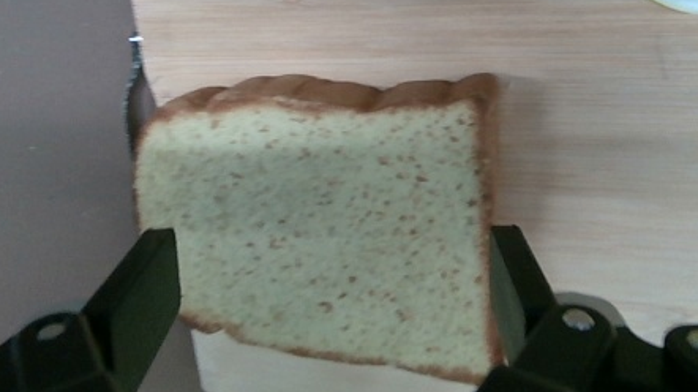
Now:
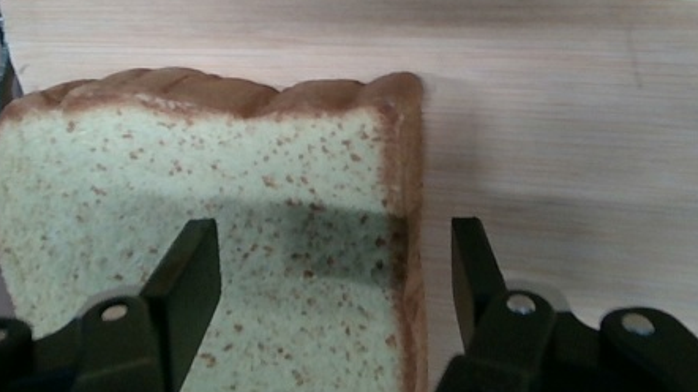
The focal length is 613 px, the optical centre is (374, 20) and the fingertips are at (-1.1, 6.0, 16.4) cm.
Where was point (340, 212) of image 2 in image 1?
[441, 182]
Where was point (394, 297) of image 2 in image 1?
[481, 245]
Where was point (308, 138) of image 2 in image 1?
[416, 125]
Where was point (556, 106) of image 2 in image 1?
[602, 95]
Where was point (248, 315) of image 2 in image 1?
[362, 268]
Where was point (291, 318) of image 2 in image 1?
[397, 268]
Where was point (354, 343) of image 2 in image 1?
[449, 284]
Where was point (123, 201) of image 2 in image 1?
[258, 182]
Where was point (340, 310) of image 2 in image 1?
[438, 259]
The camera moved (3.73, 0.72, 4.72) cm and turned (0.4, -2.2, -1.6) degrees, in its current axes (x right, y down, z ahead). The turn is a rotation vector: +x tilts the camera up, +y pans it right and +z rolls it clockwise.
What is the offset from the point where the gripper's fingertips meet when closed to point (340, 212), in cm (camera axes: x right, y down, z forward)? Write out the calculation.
Same point in image 1: (441, 182)
Lens distortion: small
Corrected for the turn = (441, 182) rotated by (-0.4, 2.2, 1.6) degrees = (460, 190)
Parallax in x = 460 - 340 = 120 px
Pixels from centre = 460 - 374 = 86 px
Depth = (focal length * move right - pixels from centre * move ahead) / parallax = (613 * 3.73 - 86 * 4.72) / 120 = (2286.49 - 405.92) / 120 = 1880.57 / 120 = 15.7 cm
Right of the camera = (x - centre x) * depth / focal length = (340 - 374) * 15.7 / 613 = -0.9 cm
Down from the camera = (y - centre y) * depth / focal length = (212 - 20) * 15.7 / 613 = 4.9 cm
From the fingertips = (right, down, depth) - fingertips = (-0.9, 4.9, 15.7) - (-1.1, 6.0, 16.4) = (0.2, -1.1, -0.7) cm
If I closed now, would that point be between the fingertips? maybe
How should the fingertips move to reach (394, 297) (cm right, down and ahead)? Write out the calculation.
Same point in image 1: (481, 245)
Lens distortion: small
Corrected for the turn = (481, 245) rotated by (-0.4, 2.2, 1.6) degrees = (499, 255)
Parallax in x = 499 - 394 = 105 px
Pixels from centre = 499 - 374 = 125 px
Depth = (focal length * move right - pixels from centre * move ahead) / parallax = (613 * 3.73 - 125 * 4.72) / 105 = (2286.49 - 590) / 105 = 1696.49 / 105 = 16.2 cm
Right of the camera = (x - centre x) * depth / focal length = (394 - 374) * 16.2 / 613 = 0.5 cm
Down from the camera = (y - centre y) * depth / focal length = (297 - 20) * 16.2 / 613 = 7.3 cm
From the fingertips = (right, down, depth) - fingertips = (0.5, 7.3, 16.2) - (-1.1, 6.0, 16.4) = (1.6, 1.3, -0.2) cm
If I closed now, would that point be between the fingertips? maybe
